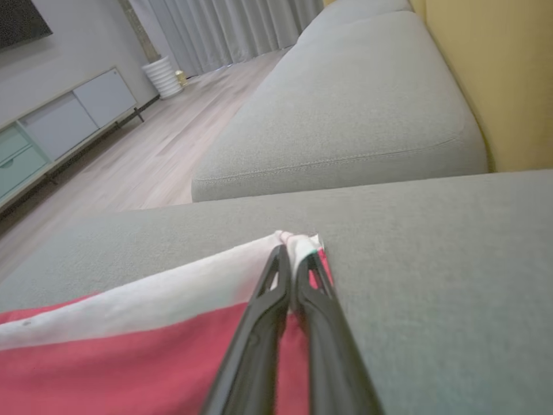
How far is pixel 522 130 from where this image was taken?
0.36m

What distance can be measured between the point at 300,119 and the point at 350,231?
36.5 cm

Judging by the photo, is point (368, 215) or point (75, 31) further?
point (75, 31)

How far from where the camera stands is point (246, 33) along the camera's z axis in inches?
137.63

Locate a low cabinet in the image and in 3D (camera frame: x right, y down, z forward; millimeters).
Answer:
(7, 155), at (-1667, -320, 1795)

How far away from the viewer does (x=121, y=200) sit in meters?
1.53

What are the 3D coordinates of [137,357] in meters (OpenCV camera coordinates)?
(-0.094, 0.101, 0.186)

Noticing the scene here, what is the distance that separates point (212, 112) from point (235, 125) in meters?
1.73

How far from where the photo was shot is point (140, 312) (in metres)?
0.21

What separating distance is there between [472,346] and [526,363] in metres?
0.03

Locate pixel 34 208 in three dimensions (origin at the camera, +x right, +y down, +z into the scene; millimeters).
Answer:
(-1622, 10, 1935)

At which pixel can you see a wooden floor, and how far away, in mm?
(151, 144), 2152 mm

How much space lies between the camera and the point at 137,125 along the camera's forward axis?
283.5cm

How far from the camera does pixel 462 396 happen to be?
0.456ft

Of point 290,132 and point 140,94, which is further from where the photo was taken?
point 140,94

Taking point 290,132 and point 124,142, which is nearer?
point 290,132

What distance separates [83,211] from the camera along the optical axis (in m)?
1.60

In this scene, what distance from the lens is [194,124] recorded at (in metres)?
2.20

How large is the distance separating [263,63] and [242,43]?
692mm
